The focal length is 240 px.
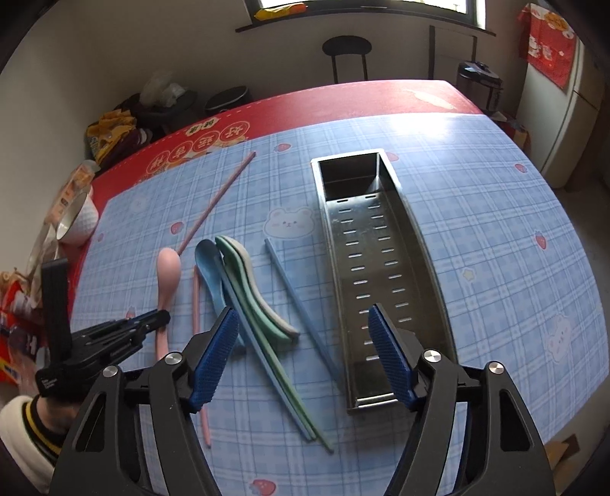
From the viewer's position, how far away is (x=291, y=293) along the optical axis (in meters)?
0.242

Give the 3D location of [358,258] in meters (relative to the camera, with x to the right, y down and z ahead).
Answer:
(0.063, 0.006, 0.251)

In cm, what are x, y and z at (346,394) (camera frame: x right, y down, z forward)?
(3.5, 10.7, 15.4)

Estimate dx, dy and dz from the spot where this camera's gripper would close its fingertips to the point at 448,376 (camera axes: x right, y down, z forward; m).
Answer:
(0.049, 0.005, -0.069)

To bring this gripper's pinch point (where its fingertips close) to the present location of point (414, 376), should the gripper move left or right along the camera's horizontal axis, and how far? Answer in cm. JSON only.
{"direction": "right", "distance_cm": 3.8}

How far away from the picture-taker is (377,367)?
0.194 m

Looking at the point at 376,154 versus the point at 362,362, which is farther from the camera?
the point at 376,154

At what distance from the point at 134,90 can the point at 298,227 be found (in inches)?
55.15

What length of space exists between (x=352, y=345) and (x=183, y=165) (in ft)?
1.527

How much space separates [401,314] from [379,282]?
0.133 ft

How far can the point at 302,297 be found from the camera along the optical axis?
0.244 metres

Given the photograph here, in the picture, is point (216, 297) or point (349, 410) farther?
point (216, 297)

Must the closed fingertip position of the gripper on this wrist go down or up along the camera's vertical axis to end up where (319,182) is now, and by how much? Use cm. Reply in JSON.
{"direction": "up", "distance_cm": 11.9}

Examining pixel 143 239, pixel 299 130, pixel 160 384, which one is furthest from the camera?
pixel 299 130

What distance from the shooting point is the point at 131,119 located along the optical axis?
2.349 feet

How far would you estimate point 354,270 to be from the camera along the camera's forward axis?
246 millimetres

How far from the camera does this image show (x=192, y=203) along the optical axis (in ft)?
1.176

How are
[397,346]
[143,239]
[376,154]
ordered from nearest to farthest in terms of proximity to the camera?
[397,346]
[376,154]
[143,239]

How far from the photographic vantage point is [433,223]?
0.827 ft

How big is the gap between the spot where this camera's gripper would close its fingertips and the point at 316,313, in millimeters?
107

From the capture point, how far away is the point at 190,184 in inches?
15.32

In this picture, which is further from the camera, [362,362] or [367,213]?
[367,213]

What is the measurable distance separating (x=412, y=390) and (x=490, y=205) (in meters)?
0.312

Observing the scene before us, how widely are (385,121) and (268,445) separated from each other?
515 mm

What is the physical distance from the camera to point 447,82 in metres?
0.437

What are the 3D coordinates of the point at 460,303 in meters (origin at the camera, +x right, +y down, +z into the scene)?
(0.167, 0.053, 0.201)

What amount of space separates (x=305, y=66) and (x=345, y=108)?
86.0 centimetres
